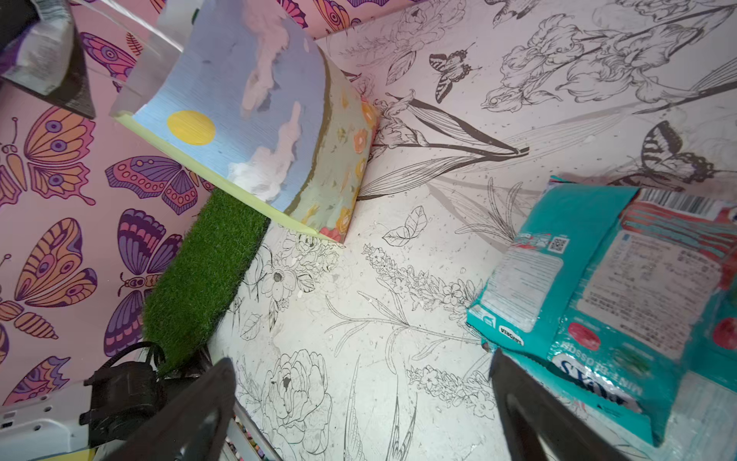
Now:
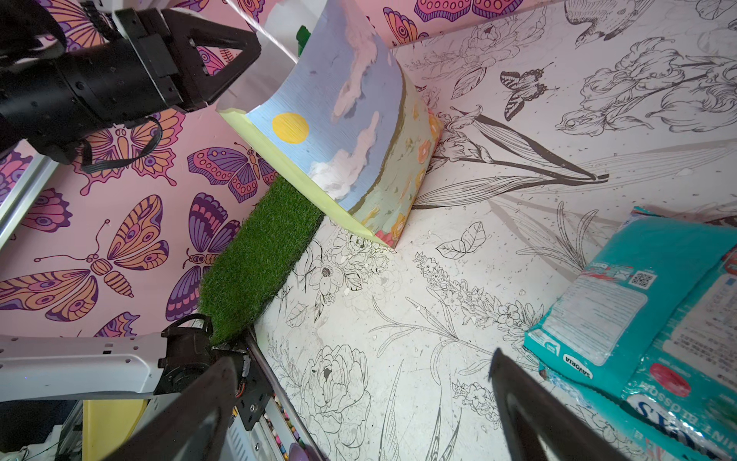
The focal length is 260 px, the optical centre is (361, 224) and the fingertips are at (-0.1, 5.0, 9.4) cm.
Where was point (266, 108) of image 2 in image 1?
[155, 107]
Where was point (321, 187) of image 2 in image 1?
[247, 190]
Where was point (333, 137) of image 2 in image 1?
[247, 134]
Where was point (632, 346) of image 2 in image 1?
[553, 309]
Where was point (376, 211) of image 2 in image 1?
[316, 208]
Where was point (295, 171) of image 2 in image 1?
[215, 175]
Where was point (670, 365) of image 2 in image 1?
[583, 322]
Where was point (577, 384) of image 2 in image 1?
[512, 352]
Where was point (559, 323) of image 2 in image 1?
[494, 296]
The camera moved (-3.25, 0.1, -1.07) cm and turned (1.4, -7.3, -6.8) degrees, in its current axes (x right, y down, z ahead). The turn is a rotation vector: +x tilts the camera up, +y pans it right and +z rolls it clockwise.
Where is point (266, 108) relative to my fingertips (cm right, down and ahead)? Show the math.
Match in image 1: (155, 107)
Lens distortion: small
Corrected for the turn = (155, 107) rotated by (-1.4, 7.3, 6.8) degrees = (219, 104)
Shift in x = 219 - 266 = -47 px
Pixels from centre = 219 - 361 = -142 px
Depth = (focal length * move right - pixels from centre * move ahead) / shift = (260 * (-3.25) - (-142) * (-1.07)) / (-47) = (-845 - 151.94) / (-47) = -996.94 / (-47) = 21.2 cm
Right of the camera: about -7.7 cm
Down from the camera: about -8.8 cm
From the fingertips = (right, down, depth) - fingertips = (-7.7, -8.8, 21.2) - (-0.1, 5.0, 9.4) = (-7.6, -13.8, 11.8) cm
Between the fingers? no
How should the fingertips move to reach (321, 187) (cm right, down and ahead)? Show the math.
Match in image 1: (247, 190)
Lens distortion: small
Corrected for the turn = (247, 190) rotated by (-1.4, 7.3, 6.8) degrees = (289, 187)
Shift in x = 289 - 321 = -32 px
Pixels from centre = 289 - 361 = -72 px
Depth = (focal length * move right - pixels from centre * move ahead) / shift = (260 * (-3.25) - (-72) * (-1.07)) / (-32) = (-845 - 77.04) / (-32) = -922.04 / (-32) = 28.8 cm
Right of the camera: about -4.4 cm
Down from the camera: about -3.8 cm
From the fingertips = (right, down, depth) - fingertips = (-4.4, -3.8, 28.8) - (-0.1, 5.0, 9.4) = (-4.3, -8.8, 19.4) cm
Between the fingers? no
